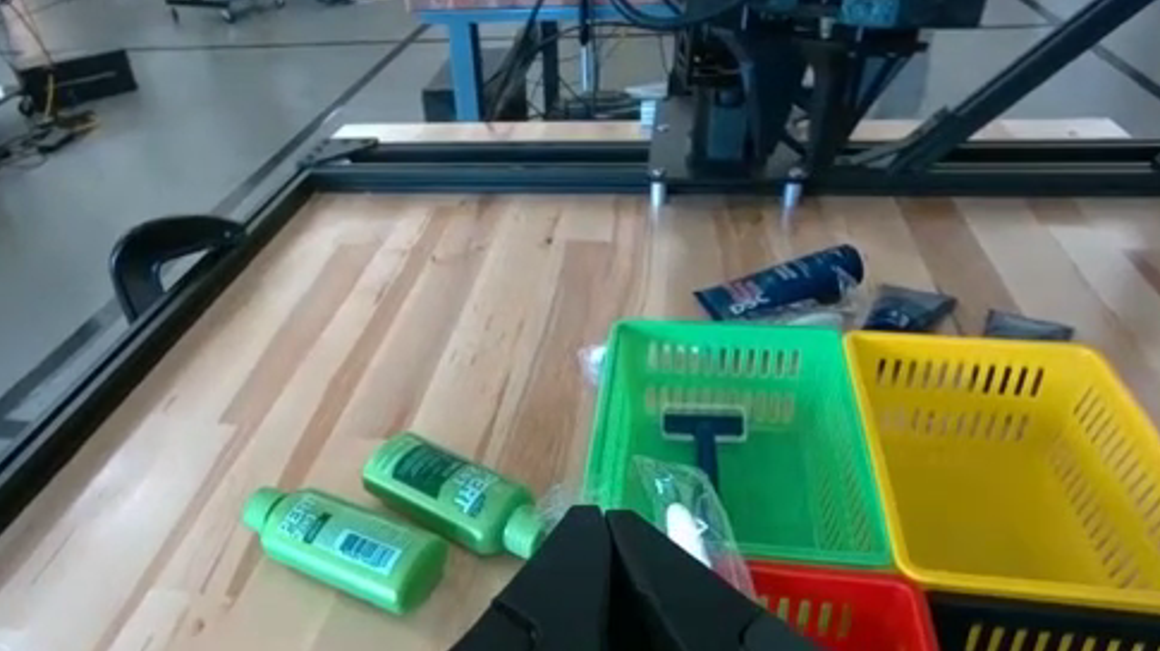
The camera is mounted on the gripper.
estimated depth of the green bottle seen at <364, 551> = 32.9 centimetres
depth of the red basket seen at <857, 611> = 26.4 centimetres
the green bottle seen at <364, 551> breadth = 3.5 centimetres
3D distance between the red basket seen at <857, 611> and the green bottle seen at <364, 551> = 19.4 centimetres
